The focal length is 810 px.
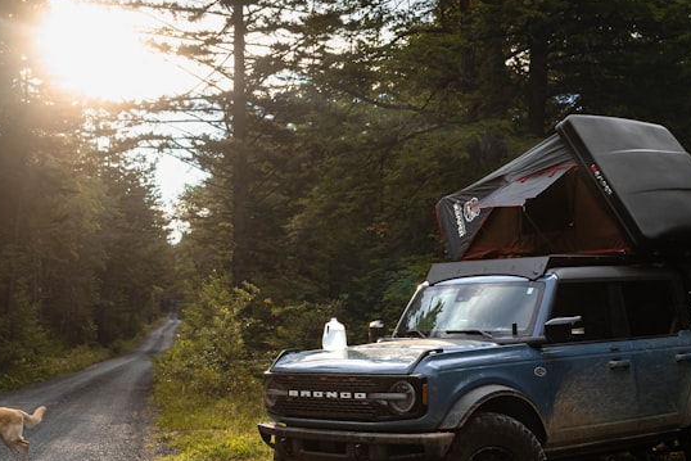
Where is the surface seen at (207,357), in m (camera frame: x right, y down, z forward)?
(-3.43, 3.15, 20.11)

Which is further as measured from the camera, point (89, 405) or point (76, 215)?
point (76, 215)

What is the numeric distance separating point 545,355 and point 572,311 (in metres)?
0.65

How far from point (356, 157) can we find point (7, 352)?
62.8 ft

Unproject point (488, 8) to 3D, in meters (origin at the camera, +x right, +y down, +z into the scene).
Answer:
(2.88, -4.49, 16.57)

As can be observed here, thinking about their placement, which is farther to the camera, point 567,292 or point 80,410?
point 80,410

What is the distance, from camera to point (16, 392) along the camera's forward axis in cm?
2453

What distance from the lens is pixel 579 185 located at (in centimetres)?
865

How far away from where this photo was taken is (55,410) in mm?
18514

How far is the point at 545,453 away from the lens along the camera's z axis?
705cm

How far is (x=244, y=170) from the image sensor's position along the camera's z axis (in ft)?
77.4

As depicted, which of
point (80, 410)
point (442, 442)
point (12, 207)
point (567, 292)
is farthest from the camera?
point (12, 207)

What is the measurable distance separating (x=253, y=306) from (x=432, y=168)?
972 centimetres

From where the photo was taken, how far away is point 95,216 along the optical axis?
4594 cm

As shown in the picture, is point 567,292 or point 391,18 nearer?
point 567,292

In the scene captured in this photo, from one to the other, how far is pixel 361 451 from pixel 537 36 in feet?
43.8

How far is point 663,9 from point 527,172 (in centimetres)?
1004

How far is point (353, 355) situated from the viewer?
23.9 ft

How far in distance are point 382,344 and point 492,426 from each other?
155cm

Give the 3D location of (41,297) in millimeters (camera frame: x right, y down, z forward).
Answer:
(-17343, 3818, 45710)

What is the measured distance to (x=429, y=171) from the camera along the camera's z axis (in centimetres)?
1741

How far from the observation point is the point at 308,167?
24.6 meters

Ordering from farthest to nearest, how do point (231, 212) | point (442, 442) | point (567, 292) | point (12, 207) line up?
point (12, 207), point (231, 212), point (567, 292), point (442, 442)
